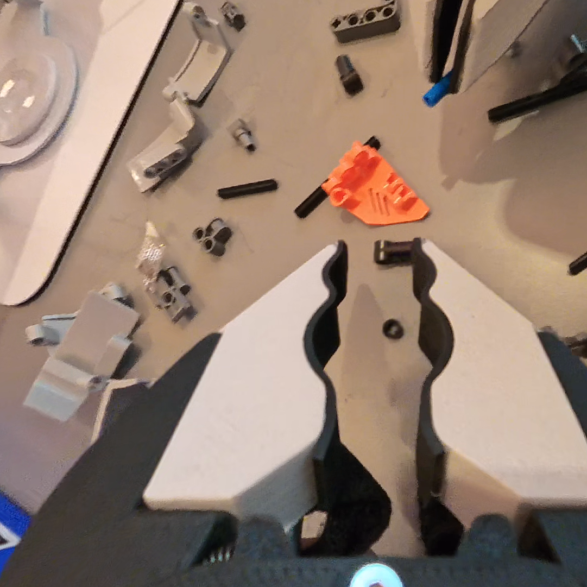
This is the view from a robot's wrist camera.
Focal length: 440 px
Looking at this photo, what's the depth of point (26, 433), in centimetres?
Somewhere near 25.8 centimetres.
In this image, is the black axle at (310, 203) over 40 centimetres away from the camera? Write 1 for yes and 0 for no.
0
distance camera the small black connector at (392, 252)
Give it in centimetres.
Close to 16.3 centimetres.
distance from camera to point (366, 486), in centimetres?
Approximately 8.3 centimetres.
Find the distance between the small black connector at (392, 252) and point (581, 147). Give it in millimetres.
About 77 millimetres apart.
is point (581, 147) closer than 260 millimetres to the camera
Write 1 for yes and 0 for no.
1
